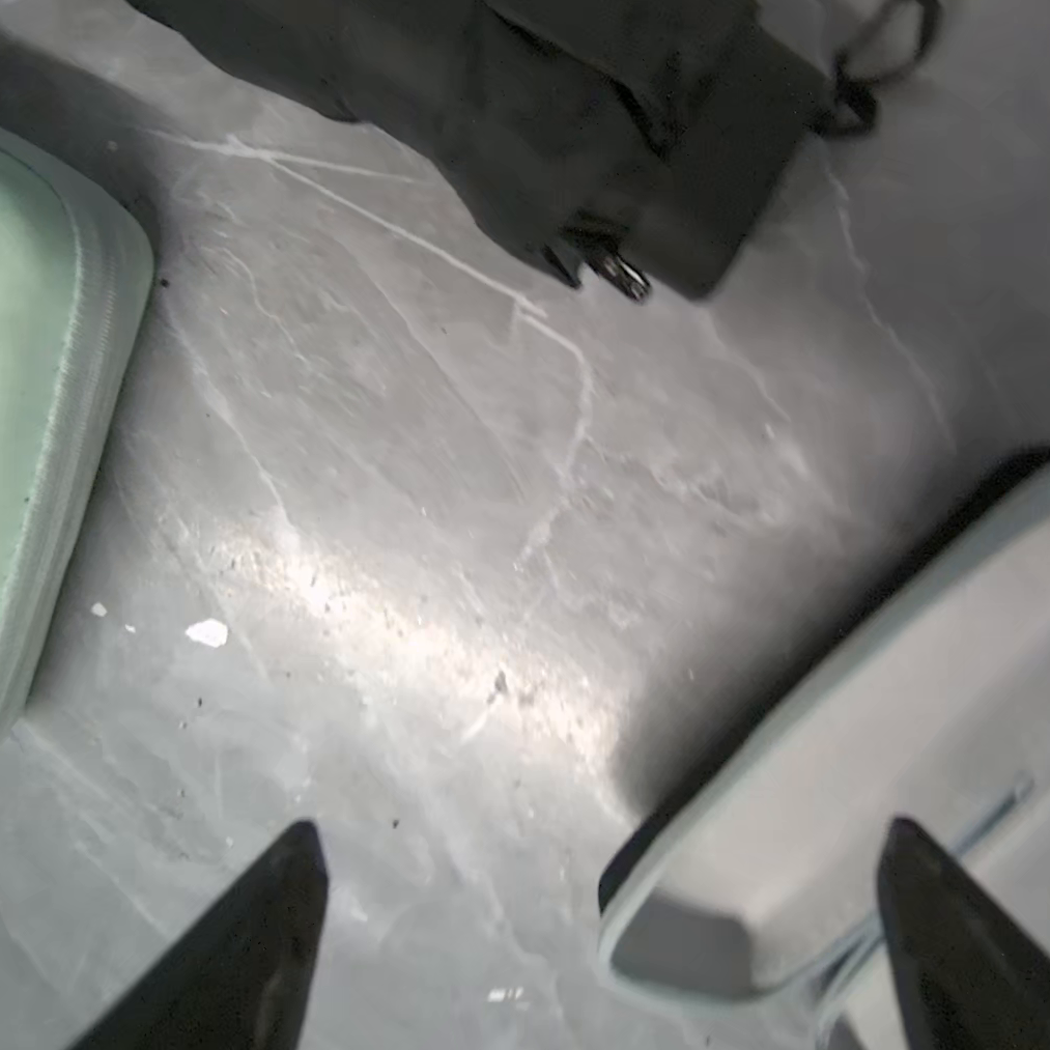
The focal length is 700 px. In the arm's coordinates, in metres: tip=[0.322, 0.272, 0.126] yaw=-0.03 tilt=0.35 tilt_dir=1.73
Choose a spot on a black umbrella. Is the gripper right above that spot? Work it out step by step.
Black umbrella: at (470, 2)
Where the gripper would land: (610, 598)
Gap right in the image ≈ -0.029 m
Gap up in the image ≈ 0.132 m
Image right, in the arm's axes = (cos(yaw), sin(yaw)) = (cos(-0.03), sin(-0.03)) = (1.000, -0.030)
Image up, in the arm's axes = (-sin(yaw), cos(yaw)) = (0.030, 1.000)
Move = gap right * image right + gap up * image up = -0.029 * (1.000, -0.030) + 0.132 * (0.030, 1.000) = (-0.025, 0.133) m
New position = tip + move = (0.322, 0.272) + (-0.025, 0.133) = (0.297, 0.405) m
Length of the move = sqrt((-0.025)^2 + 0.133^2) = 0.135 m
Lined up (within 0.02 m)? 0.135 >= 0.02, so no
